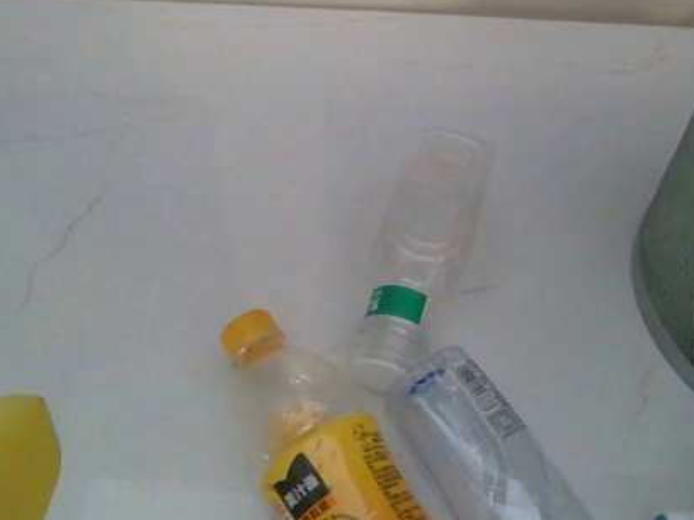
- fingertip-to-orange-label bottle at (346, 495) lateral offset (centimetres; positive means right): -1.6
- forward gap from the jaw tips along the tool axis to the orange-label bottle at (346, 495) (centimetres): 12.9
